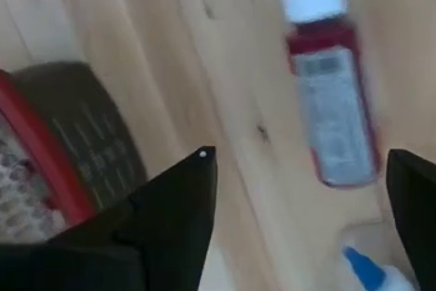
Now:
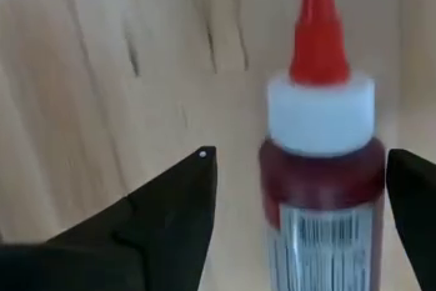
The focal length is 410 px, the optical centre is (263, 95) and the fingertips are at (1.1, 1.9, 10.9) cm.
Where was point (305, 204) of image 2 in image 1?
[308, 52]
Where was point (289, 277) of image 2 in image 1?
[311, 107]
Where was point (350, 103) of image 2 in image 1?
out of view
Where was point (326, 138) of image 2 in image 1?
[317, 9]
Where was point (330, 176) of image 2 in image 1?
[322, 30]
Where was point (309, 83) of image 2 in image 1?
out of view
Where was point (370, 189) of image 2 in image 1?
[344, 39]
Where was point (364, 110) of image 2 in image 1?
out of view
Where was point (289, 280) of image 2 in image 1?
[311, 109]
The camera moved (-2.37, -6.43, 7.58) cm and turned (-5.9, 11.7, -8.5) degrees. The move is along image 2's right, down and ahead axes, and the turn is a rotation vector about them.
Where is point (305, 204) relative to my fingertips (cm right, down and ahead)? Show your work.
Same point in image 1: (308, 52)
Lens distortion: small
With the camera's turn undone = (308, 52) rotated by (5.9, -11.7, 8.5) degrees = (233, 10)
Parallax in y = 10 - 204 = -194 px
Pixels from centre = 10 - 95 = -85 px
Depth = (focal length * move down - pixels from centre * move ahead) / parallax = (410 * (-6.43) - (-85) * 7.58) / (-194) = (-2636.3 - (-644.3)) / (-194) = -1992 / (-194) = 10.3 cm
Right of the camera = (x - centre x) * depth / focal length = (305 - 263) * 10.3 / 410 = 1.1 cm
Down from the camera = (y - centre y) * depth / focal length = (204 - 95) * 10.3 / 410 = 2.7 cm
Offset = (right, down, depth) - fingertips = (1.1, 2.7, 10.3) - (1.1, 1.9, 10.9) = (0.0, 0.8, -0.6) cm
Would the fingertips close on that exact spot? yes
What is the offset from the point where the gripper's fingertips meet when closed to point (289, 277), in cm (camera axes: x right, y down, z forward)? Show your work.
Same point in image 1: (311, 107)
Lens distortion: small
With the camera's turn undone = (311, 107) rotated by (5.9, -11.7, 8.5) degrees = (228, 65)
Parallax in y = 65 - 277 = -212 px
Pixels from centre = 65 - 95 = -30 px
Depth = (focal length * move down - pixels from centre * move ahead) / parallax = (410 * (-6.43) - (-30) * 7.58) / (-212) = (-2636.3 - (-227.4)) / (-212) = -2408.9 / (-212) = 11.4 cm
Right of the camera = (x - centre x) * depth / focal length = (289 - 263) * 11.4 / 410 = 0.7 cm
Down from the camera = (y - centre y) * depth / focal length = (277 - 95) * 11.4 / 410 = 5.1 cm
Offset = (right, down, depth) - fingertips = (0.7, 5.1, 11.4) - (1.1, 1.9, 10.9) = (-0.4, 3.2, 0.5) cm
Would the fingertips close on that exact spot? no
